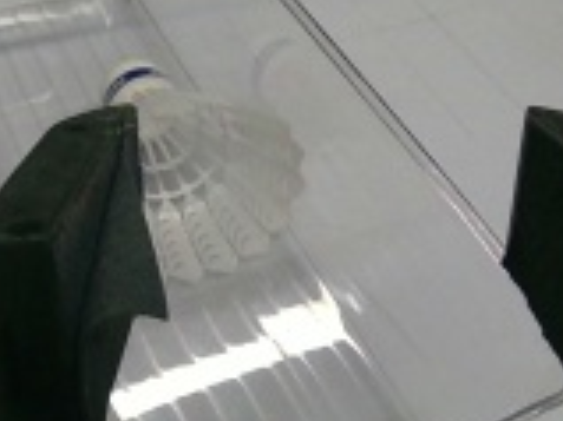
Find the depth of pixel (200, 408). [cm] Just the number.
22

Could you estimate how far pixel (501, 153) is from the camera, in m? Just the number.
0.30

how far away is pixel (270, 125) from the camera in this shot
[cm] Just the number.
23

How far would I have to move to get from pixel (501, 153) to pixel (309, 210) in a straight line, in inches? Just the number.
3

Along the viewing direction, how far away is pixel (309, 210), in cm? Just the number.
27

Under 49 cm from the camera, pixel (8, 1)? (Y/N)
Y

